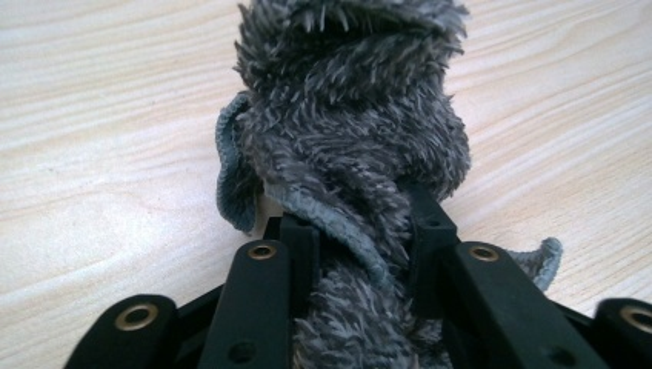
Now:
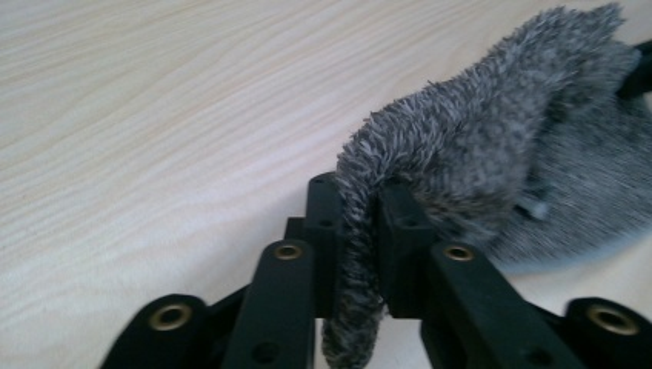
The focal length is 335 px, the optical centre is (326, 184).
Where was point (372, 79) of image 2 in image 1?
[547, 20]
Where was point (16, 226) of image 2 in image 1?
[164, 87]
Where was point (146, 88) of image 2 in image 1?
out of view
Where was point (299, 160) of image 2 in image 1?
[463, 83]
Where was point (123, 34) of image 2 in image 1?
out of view
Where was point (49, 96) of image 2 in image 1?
out of view
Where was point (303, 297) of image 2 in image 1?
on the gripper
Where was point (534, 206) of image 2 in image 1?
out of view
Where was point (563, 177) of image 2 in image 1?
out of view
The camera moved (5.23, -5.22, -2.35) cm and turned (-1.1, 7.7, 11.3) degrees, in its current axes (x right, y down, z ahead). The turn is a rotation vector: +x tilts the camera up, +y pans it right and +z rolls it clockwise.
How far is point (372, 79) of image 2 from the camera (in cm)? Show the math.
Match in image 1: (547, 20)
Lens distortion: small
Corrected for the turn = (547, 20) rotated by (1.1, -7.7, -11.3) degrees = (456, -10)
Disparity in y = -10 - 79 = -89 px
Pixels from centre = -10 - 184 = -194 px
Depth = (focal length * move down - pixels from centre * move ahead) / disparity = (335 * (-5.22) - (-194) * (-2.35)) / (-89) = (-1748.7 - 455.9) / (-89) = -2204.6 / (-89) = 24.8 cm
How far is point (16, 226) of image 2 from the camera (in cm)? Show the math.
Match in image 1: (164, 87)
Lens distortion: small
Corrected for the turn = (164, 87) rotated by (1.1, -7.7, -11.3) degrees = (85, 113)
Disparity in y = 113 - 226 = -113 px
Pixels from centre = 113 - 184 = -71 px
Depth = (focal length * move down - pixels from centre * move ahead) / disparity = (335 * (-5.22) - (-71) * (-2.35)) / (-113) = (-1748.7 - 166.85) / (-113) = -1915.55 / (-113) = 17.0 cm
